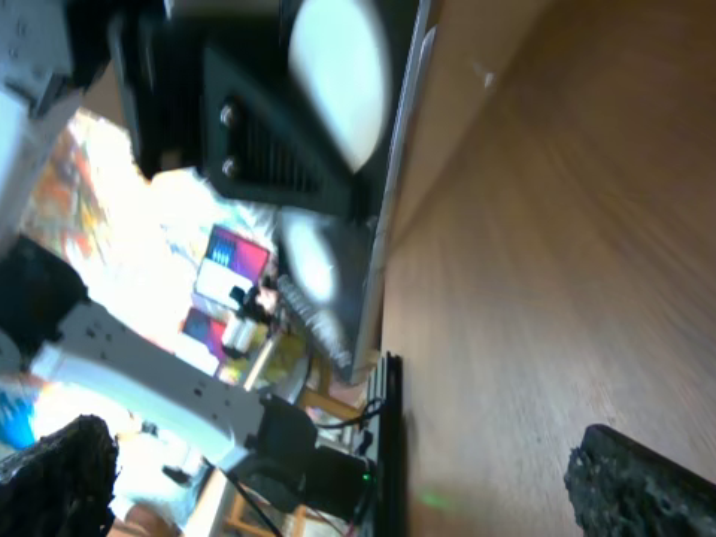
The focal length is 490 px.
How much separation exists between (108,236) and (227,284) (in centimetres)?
77.9

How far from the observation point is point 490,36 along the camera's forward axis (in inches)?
28.60

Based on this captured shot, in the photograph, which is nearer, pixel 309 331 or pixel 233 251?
pixel 309 331

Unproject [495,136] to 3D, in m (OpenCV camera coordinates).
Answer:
(0.193, -0.185, 0.679)

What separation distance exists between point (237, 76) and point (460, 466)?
364 millimetres

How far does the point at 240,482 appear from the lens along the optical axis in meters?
0.458

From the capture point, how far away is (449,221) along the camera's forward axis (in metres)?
0.710

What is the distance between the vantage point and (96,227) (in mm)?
2642

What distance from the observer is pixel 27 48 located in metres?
0.235

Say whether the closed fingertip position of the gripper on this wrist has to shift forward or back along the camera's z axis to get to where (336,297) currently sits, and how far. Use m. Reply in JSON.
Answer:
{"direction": "forward", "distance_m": 0.099}

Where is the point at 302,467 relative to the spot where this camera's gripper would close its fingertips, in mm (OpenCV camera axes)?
(-53, 159, 374)

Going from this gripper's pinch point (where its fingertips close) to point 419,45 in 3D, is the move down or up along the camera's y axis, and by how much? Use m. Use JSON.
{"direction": "up", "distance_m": 0.094}

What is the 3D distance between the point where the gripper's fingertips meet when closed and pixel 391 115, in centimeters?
9.2

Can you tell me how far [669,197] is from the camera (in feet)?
1.057

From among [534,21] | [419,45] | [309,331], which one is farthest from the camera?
[534,21]

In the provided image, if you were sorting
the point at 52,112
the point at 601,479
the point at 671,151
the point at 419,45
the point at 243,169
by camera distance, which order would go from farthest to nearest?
the point at 671,151, the point at 52,112, the point at 243,169, the point at 419,45, the point at 601,479

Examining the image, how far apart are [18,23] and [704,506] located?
12.01 inches

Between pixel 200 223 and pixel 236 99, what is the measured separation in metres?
2.562

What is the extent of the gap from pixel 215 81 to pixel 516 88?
602 mm

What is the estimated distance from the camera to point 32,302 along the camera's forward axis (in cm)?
38.7

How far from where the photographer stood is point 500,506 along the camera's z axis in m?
0.345

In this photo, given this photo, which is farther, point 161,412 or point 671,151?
point 161,412

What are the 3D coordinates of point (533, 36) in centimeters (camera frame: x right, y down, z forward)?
(25.4, -33.7, 70.2)

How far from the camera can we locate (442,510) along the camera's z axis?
408 millimetres

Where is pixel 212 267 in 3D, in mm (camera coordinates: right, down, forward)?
(-749, -4, 2476)

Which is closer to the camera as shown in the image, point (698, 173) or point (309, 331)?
point (309, 331)

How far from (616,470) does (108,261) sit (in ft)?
9.830
